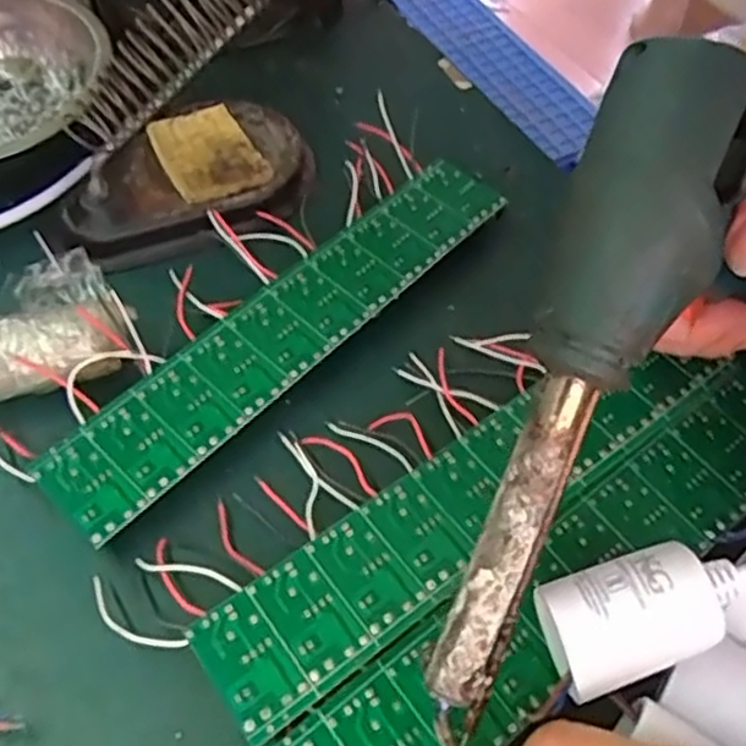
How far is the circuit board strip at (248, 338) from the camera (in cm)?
30.4
